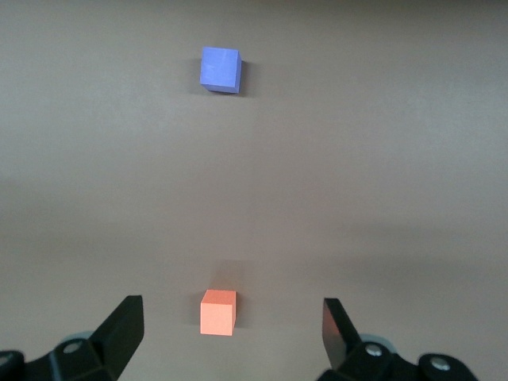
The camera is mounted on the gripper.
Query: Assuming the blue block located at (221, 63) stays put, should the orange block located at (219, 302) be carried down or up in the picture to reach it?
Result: up
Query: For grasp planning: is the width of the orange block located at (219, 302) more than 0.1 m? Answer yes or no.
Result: no
